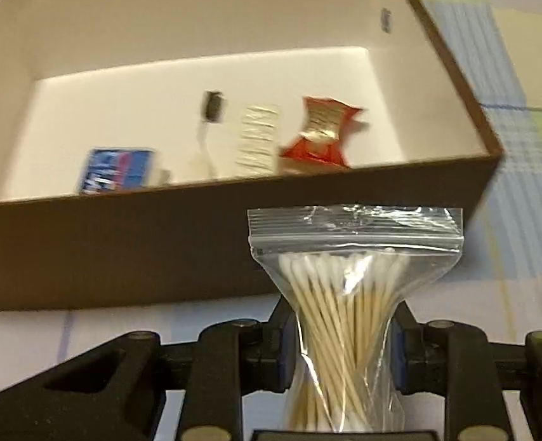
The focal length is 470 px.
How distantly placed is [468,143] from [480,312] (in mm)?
118

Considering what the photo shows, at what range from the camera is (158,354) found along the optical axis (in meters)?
0.095

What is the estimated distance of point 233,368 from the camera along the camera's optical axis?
87 millimetres

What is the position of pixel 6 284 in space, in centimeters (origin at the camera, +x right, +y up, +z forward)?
(-16.9, -4.2, 26.5)

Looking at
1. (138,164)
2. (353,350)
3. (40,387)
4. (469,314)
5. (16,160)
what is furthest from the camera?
(16,160)

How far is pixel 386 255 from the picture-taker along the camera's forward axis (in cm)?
13.8

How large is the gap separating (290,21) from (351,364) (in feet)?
1.165

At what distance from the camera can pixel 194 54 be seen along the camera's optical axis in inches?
16.81

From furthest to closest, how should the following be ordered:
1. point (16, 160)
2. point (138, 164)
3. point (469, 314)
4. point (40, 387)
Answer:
point (16, 160) → point (138, 164) → point (469, 314) → point (40, 387)

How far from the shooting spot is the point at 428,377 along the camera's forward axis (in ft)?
0.325

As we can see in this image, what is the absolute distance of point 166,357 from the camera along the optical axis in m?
0.096

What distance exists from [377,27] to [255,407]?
0.323 meters

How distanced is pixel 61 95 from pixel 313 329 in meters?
0.382

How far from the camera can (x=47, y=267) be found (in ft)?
0.825

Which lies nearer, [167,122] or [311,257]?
[311,257]

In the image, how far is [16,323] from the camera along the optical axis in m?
0.292

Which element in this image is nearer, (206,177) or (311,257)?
(311,257)

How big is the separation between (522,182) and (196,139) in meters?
0.267

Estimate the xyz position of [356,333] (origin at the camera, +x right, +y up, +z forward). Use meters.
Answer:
(0.023, -0.032, 0.129)

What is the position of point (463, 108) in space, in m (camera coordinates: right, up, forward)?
(0.105, 0.061, 0.239)

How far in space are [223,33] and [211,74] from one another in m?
0.040

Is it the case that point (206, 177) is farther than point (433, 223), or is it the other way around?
point (206, 177)

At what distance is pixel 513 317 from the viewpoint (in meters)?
0.282
